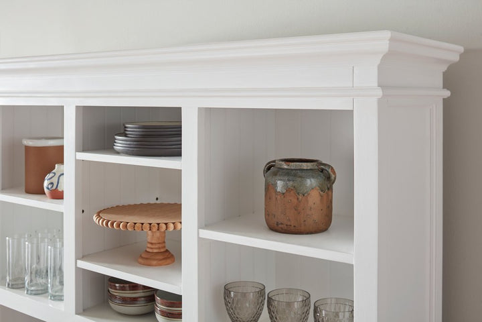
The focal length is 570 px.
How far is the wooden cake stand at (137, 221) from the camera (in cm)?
158.4
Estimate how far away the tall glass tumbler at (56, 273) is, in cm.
171.8
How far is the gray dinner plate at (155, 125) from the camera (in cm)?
149.1
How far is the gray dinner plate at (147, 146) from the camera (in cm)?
147.2
